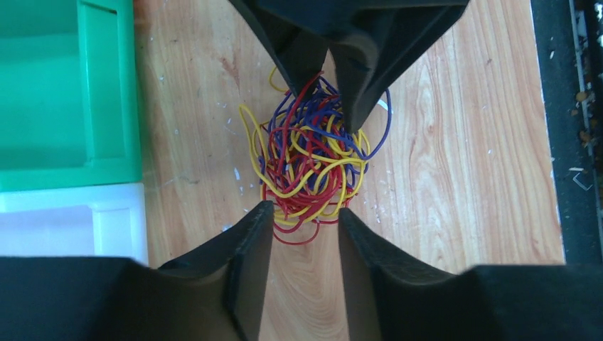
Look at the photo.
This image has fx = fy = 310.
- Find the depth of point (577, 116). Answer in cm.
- I'd estimate 21.0 centimeters.
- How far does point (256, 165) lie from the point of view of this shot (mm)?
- Looks like 208 millimeters.
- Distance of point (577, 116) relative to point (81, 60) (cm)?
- It comes to 32.2 centimeters.
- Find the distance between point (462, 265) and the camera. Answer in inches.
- Roughly 8.2 inches from the viewpoint.
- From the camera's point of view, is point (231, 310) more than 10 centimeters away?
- no
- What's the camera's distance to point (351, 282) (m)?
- Roughly 0.100 meters from the viewpoint.
